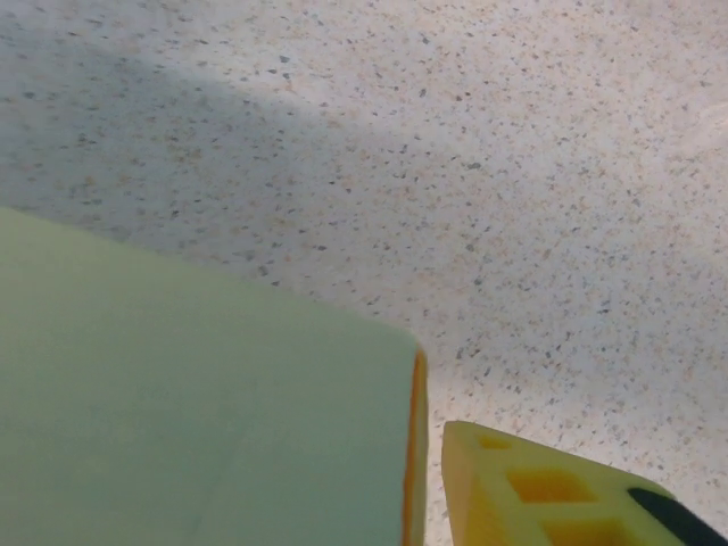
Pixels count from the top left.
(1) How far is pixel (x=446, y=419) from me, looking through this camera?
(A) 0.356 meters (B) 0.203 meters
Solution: (B) 0.203 meters
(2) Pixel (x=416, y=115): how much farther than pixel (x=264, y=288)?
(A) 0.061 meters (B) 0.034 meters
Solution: (B) 0.034 meters
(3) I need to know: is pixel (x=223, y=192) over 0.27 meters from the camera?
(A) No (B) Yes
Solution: (A) No
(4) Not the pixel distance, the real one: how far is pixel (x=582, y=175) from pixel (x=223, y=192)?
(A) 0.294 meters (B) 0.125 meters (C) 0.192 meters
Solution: (C) 0.192 meters
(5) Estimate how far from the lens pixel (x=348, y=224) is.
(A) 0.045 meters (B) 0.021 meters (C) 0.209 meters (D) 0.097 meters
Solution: (C) 0.209 meters
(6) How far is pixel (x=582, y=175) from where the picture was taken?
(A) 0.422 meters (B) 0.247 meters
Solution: (B) 0.247 meters
